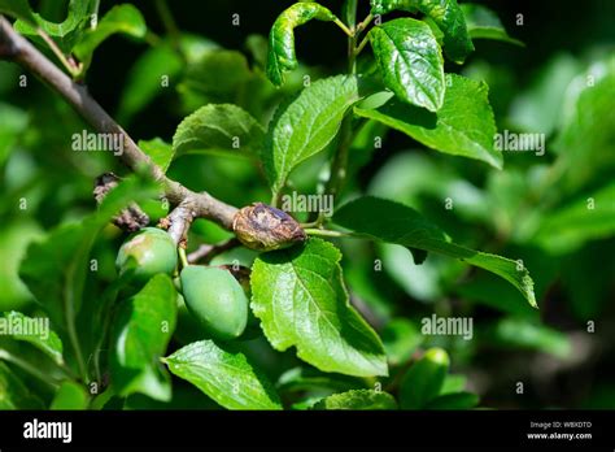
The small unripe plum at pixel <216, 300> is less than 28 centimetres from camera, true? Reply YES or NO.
NO
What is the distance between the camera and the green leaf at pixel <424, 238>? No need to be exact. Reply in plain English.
I'd say 43 centimetres.
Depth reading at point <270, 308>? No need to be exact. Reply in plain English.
The camera is 42 centimetres from point <270, 308>.
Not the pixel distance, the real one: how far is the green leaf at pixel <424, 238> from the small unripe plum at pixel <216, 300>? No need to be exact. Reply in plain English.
The distance is about 7 centimetres.
